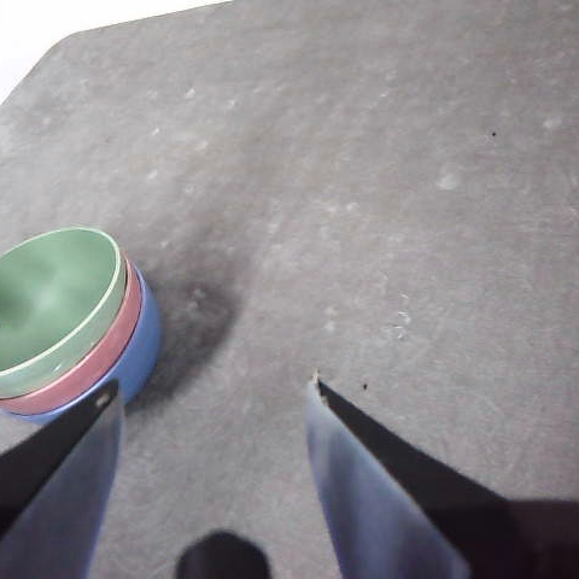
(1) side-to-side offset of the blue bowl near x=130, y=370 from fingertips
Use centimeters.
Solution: Left by 6.0 cm.
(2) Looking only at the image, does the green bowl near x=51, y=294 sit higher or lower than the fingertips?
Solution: Higher.
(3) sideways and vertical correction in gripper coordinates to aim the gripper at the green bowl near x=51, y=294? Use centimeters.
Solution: Left by 14.2 cm, down by 10.5 cm.
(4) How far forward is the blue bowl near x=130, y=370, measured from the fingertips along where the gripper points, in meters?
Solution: Approx. 0.230 m.
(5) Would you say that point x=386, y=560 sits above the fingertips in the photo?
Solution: No.
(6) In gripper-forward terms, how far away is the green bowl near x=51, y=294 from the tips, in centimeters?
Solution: Approx. 32.5 cm.
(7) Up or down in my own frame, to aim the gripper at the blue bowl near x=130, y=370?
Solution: Down.
